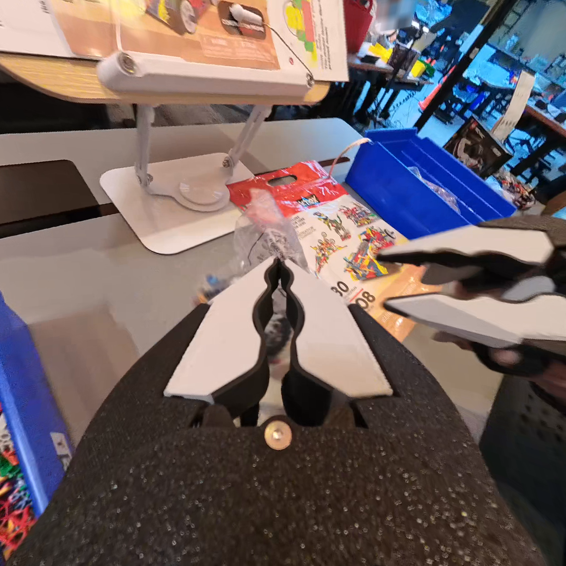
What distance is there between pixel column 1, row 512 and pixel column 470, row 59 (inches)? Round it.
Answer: 70 inches
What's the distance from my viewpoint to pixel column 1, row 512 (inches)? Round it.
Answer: 6 inches
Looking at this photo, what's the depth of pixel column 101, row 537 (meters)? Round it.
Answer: 0.04 meters
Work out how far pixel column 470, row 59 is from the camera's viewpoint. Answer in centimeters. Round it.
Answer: 106 centimeters
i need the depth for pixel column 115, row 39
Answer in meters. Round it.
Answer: 0.17 meters
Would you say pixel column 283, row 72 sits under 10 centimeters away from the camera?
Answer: no
